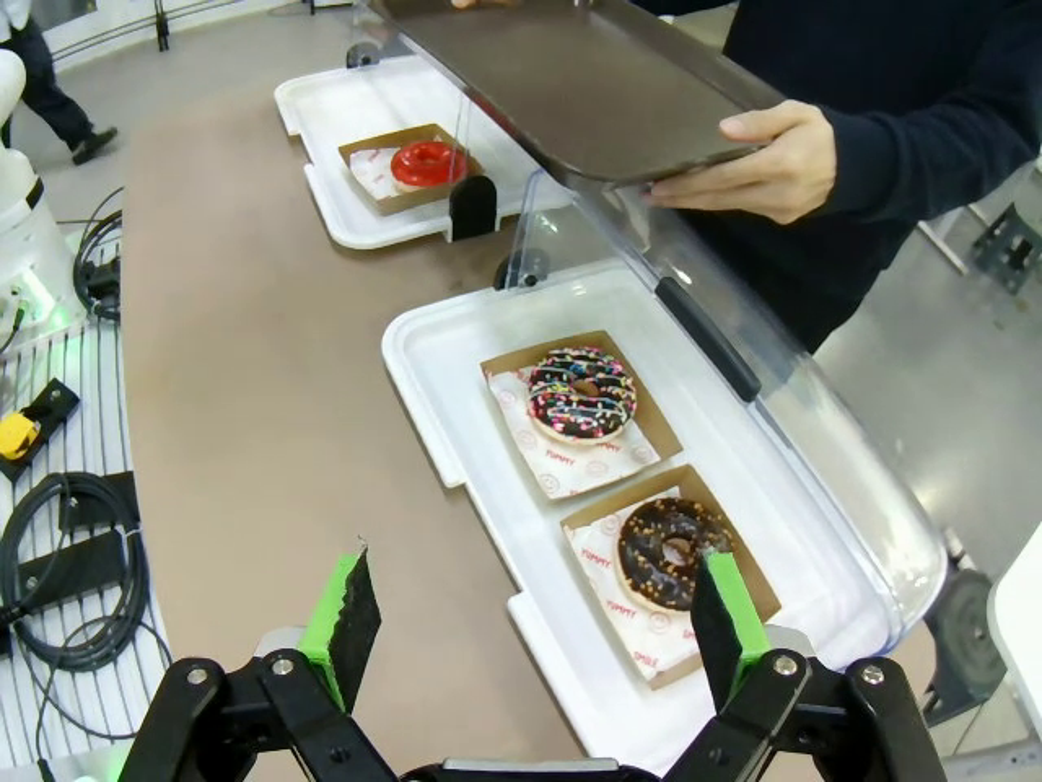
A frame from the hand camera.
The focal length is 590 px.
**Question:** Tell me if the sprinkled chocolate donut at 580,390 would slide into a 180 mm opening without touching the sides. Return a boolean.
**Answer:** true

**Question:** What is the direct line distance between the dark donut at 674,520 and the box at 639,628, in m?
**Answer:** 0.088

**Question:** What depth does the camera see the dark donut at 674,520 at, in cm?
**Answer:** 44.3

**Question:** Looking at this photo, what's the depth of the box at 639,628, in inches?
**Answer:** 16.5

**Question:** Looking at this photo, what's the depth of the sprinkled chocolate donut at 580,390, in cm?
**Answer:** 49.5

